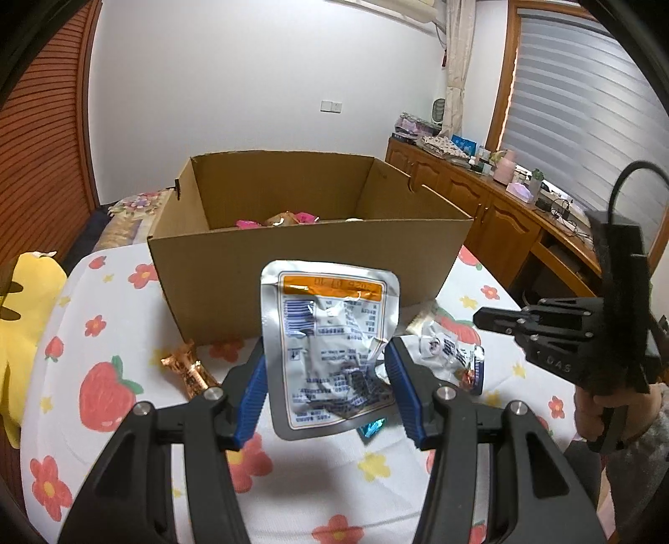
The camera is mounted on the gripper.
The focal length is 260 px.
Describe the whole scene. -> A gripper holds a silver packet with an orange band over a table covered in a white cloth with strawberries and flowers. An open cardboard box and a few wrapped items sit on the table, and a hand on the right holds another black gripper. Behind are a white wall, wooden cabinets and a window with a closed blind.
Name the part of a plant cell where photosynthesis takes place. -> The chloroplast
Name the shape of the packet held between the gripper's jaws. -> Rectangular with rounded corners
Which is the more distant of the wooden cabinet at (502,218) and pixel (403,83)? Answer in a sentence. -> The more distant is pixel (403,83).
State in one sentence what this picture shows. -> A black gripper with blue pads holds a silver packet in front of an open cardboard box on a table with a strawberry-and-flower cloth.
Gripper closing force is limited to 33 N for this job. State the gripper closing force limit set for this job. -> The gripper closing force limit is 33 N.
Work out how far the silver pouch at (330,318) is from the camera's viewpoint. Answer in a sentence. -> I'd estimate 0.109 m.
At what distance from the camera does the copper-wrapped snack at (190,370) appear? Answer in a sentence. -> That's 0.175 m.
